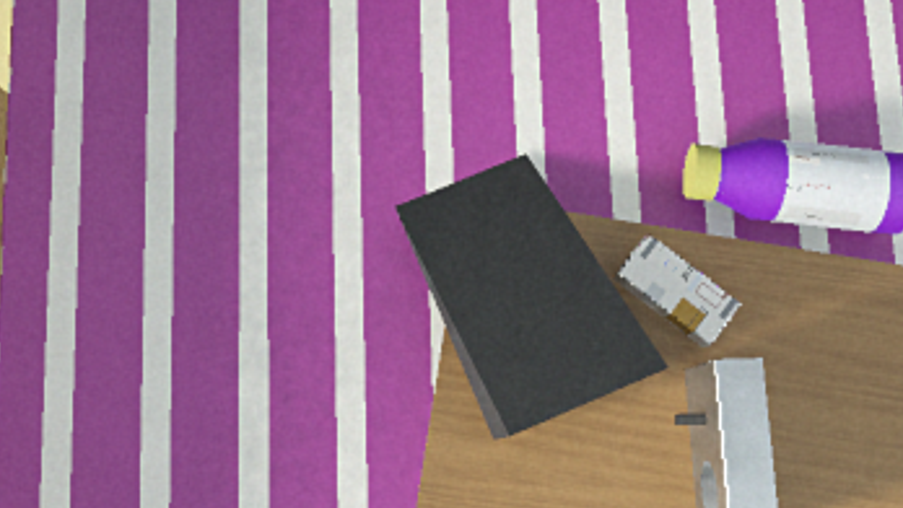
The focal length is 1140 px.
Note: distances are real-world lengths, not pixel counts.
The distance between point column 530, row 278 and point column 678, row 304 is 0.088 m.
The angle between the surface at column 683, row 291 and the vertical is 90 degrees.
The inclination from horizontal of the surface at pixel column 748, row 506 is 0 degrees.
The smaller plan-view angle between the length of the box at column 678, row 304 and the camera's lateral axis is 38 degrees.
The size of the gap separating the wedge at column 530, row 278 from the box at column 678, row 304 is 0.015 m.
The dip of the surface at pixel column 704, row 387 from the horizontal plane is 89 degrees.
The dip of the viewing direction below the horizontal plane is 80 degrees.
